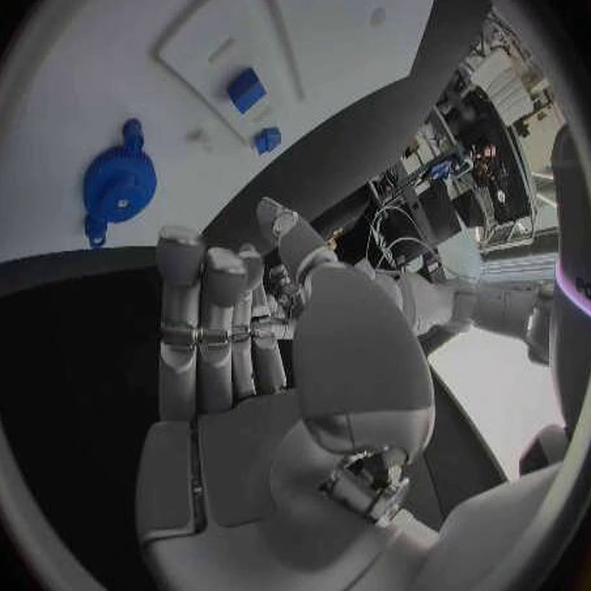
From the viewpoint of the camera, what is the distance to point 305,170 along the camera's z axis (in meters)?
0.272

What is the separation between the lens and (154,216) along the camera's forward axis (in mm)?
145

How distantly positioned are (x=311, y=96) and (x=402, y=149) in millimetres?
437

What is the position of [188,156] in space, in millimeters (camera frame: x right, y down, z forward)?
(-92, -98, 117)

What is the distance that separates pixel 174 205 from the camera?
0.156 metres

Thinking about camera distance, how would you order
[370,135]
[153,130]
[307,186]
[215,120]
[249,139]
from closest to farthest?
[153,130]
[215,120]
[249,139]
[370,135]
[307,186]

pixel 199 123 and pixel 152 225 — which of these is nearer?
pixel 199 123

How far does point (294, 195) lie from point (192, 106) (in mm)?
276

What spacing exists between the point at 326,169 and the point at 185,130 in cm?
27.4

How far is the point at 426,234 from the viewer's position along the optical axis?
916 mm

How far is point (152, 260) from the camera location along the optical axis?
0.713 ft

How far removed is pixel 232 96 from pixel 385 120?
284 millimetres

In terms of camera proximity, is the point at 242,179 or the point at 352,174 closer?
the point at 242,179

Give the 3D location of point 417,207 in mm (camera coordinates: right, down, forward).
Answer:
(786, -443, 919)

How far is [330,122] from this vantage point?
18.1cm

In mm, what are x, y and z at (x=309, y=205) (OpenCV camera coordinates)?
(39, -195, 455)

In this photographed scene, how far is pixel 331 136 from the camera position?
0.215 m

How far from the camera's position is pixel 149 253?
197mm

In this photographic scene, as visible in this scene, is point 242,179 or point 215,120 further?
point 242,179

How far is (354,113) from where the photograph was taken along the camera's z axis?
184 millimetres

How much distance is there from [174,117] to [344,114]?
20.1cm

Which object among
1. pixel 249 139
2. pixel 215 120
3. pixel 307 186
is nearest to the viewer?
pixel 215 120

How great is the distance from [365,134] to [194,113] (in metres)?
0.281
